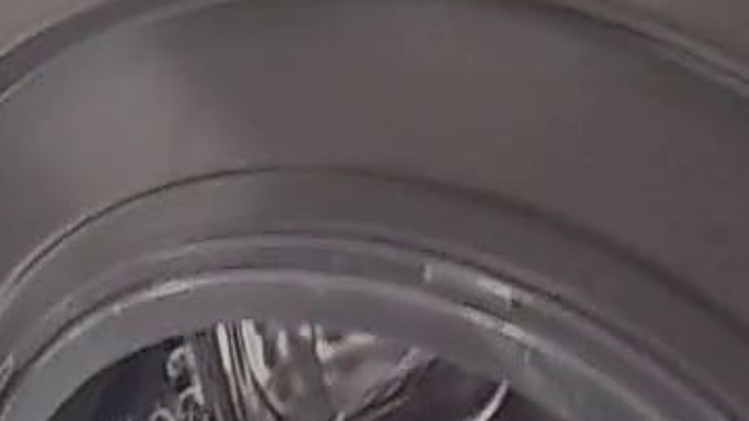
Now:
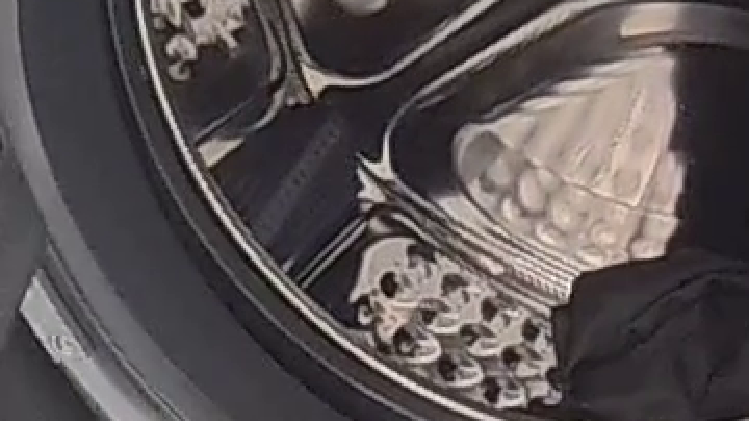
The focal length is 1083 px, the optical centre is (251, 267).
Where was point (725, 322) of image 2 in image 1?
out of view
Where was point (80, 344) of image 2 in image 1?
out of view
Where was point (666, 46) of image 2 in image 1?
out of view
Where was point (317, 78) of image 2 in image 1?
out of view
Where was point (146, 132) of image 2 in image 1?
out of view
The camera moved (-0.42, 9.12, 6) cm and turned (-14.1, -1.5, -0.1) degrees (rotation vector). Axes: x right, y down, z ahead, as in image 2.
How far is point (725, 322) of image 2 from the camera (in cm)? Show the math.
Match in image 1: out of view, so can't triangulate
Depth by eye ≈ 43.8 cm
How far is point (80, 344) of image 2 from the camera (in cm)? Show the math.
Match in image 1: out of view, so can't triangulate
Depth by eye ≈ 41.5 cm
